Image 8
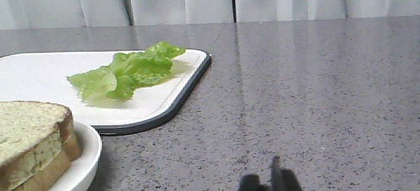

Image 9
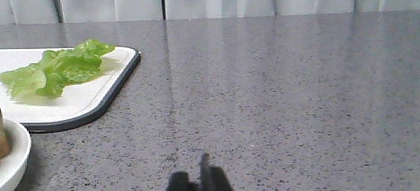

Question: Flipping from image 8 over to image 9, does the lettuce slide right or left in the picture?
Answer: left

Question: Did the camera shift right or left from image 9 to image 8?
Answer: left

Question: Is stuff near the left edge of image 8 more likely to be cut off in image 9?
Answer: yes

